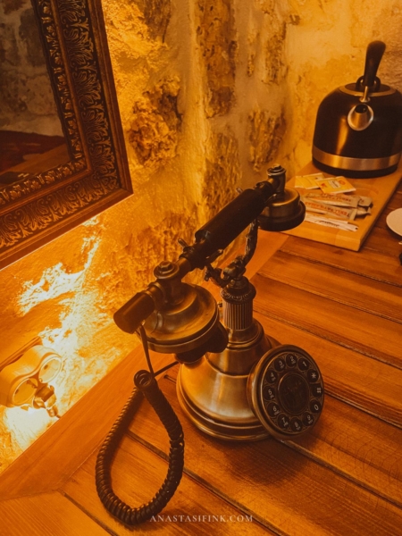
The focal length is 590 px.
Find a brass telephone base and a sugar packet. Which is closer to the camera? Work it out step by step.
Brass telephone base: at (225, 388), depth ≈ 54.9 cm
Sugar packet: at (335, 185), depth ≈ 91.2 cm
Comparison: 54.9 < 91.2
Closer: brass telephone base
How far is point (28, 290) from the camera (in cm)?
64.7
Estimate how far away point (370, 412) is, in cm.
57.6
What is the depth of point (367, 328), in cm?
67.0
